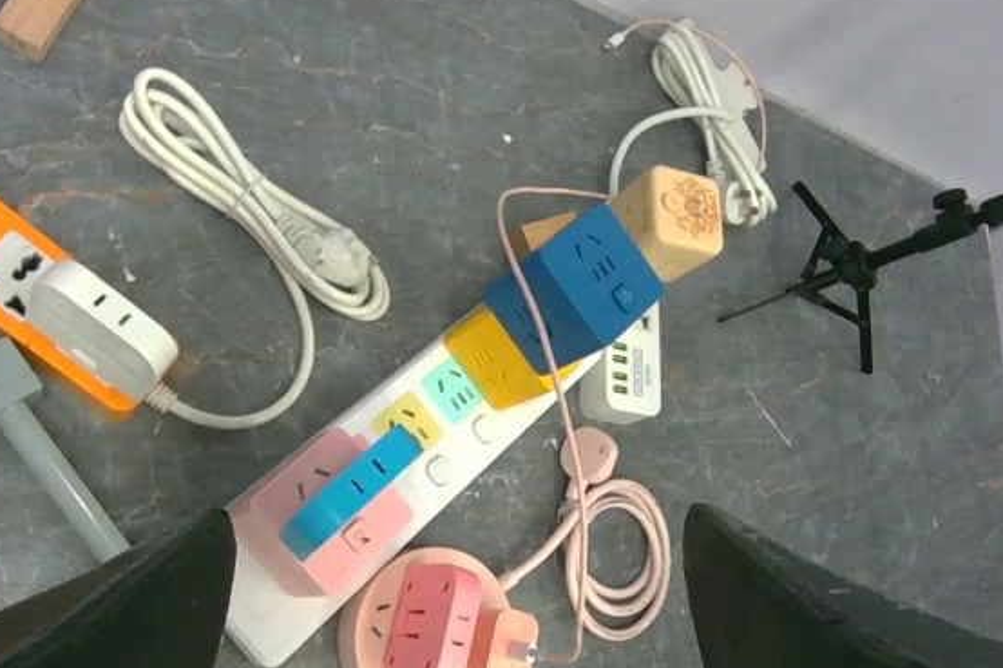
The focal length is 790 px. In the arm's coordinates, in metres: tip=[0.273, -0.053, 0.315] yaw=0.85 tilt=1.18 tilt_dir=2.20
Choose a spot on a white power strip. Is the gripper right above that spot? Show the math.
White power strip: at (279, 616)
Going straight down, the gripper lands at: (189, 584)
Gap right in the image ~ 0.041 m
Gap up in the image ~ -0.017 m
Image right, in the arm's axes = (cos(yaw), sin(yaw)) = (cos(0.85), sin(0.85)) = (0.660, 0.751)
Image up, in the arm's axes = (-sin(yaw), cos(yaw)) = (-0.751, 0.660)
Move = gap right * image right + gap up * image up = 0.041 * (0.660, 0.751) + (-0.017) * (-0.751, 0.660) = (0.040, 0.020) m
New position = tip + move = (0.273, -0.053) + (0.040, 0.020) = (0.313, -0.033) m
Distance to move = sqrt(0.040**2 + 0.020**2) = 0.045 m
Lined up (within 0.02 m)? 0.045 >= 0.02, so no
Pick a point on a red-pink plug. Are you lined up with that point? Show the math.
Red-pink plug: at (428, 648)
Going straight down, the gripper lands at: (189, 584)
Gap right in the image ~ 0.105 m
Gap up in the image ~ -0.033 m
Image right, in the arm's axes = (cos(yaw), sin(yaw)) = (cos(0.85), sin(0.85)) = (0.660, 0.751)
Image up, in the arm's axes = (-sin(yaw), cos(yaw)) = (-0.751, 0.660)
Move = gap right * image right + gap up * image up = 0.105 * (0.660, 0.751) + (-0.033) * (-0.751, 0.660) = (0.094, 0.057) m
New position = tip + move = (0.273, -0.053) + (0.094, 0.057) = (0.367, 0.004) m
Distance to move = sqrt(0.094**2 + 0.057**2) = 0.110 m
Lined up (within 0.02 m)? 0.110 >= 0.02, so no
